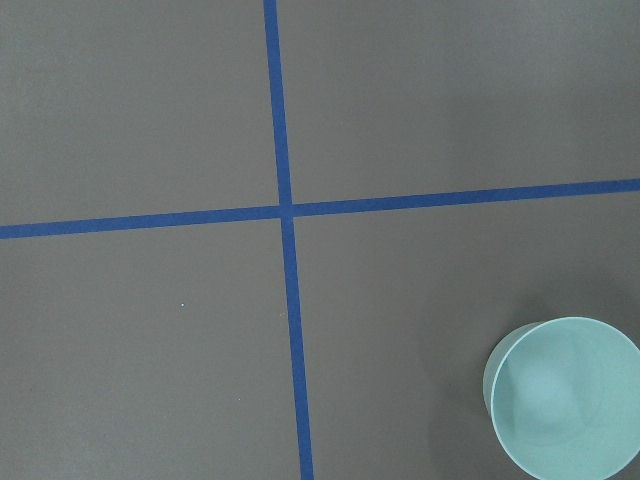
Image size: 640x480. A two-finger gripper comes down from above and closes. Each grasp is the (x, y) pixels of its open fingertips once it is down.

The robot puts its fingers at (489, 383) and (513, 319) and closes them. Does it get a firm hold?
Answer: No

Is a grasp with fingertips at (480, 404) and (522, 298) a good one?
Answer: Yes

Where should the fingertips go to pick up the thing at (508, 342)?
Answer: [[481, 341], [515, 358]]

